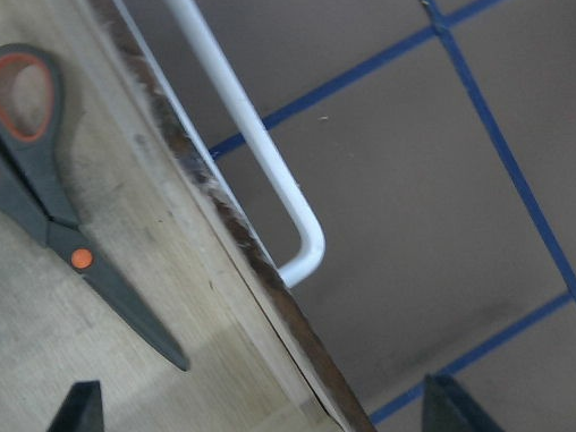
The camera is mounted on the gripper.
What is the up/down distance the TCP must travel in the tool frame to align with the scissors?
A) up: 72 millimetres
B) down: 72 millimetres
A) up: 72 millimetres
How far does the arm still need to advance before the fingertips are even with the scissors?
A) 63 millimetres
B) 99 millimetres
B) 99 millimetres
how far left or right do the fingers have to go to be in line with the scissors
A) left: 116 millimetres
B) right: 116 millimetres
A) left: 116 millimetres
